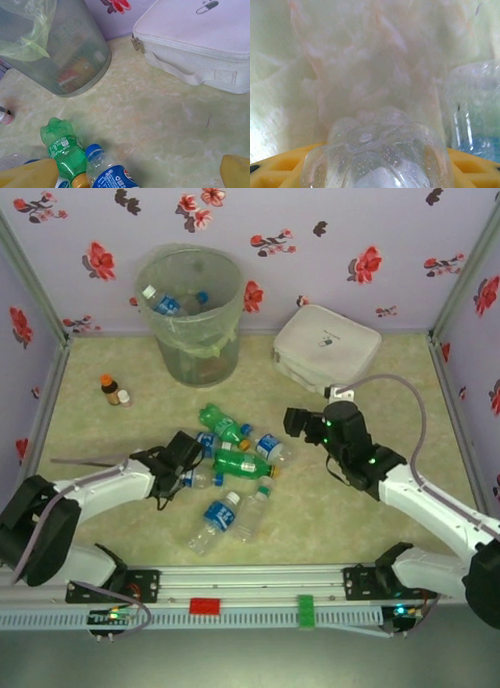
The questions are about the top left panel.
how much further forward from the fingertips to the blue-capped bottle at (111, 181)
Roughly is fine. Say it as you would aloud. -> Nine centimetres
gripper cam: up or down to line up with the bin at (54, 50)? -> Up
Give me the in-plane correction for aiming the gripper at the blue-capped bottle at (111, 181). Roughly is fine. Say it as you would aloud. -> Three centimetres left and twelve centimetres down
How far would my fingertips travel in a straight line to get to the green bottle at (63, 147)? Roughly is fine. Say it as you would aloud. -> Twenty-three centimetres
